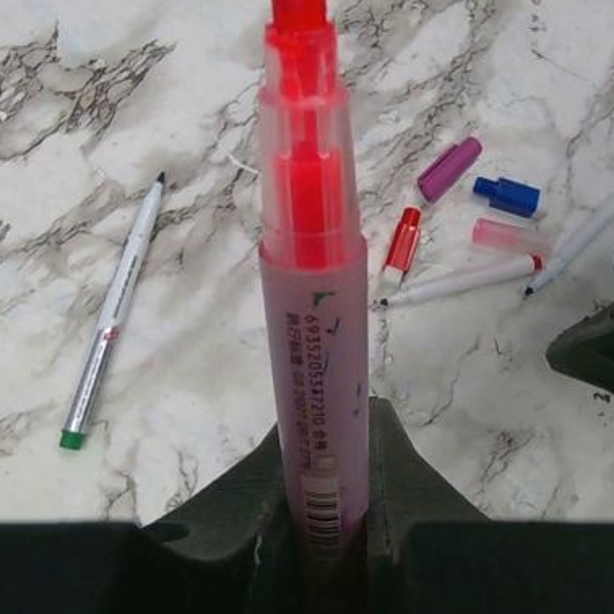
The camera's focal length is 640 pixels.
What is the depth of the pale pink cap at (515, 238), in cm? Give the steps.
Physical size ~ 4.4 cm
Opposite edges: (473, 229), (551, 247)
Size in pixels = sqrt((551 - 473)**2 + (247 - 229)**2) = 80 px
Depth = focal length * physical size / size in pixels = 640 * 4.4 / 80 = 35.2 cm
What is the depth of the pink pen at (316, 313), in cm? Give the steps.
Physical size ~ 1.0 cm
Opposite edges: (267, 315), (366, 311)
Size in pixels = sqrt((366 - 267)**2 + (315 - 311)**2) = 99 px
Depth = focal length * physical size / size in pixels = 640 * 1.0 / 99 = 6.5 cm
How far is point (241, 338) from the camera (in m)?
0.301
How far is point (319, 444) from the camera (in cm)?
7.5
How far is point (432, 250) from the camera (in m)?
0.326
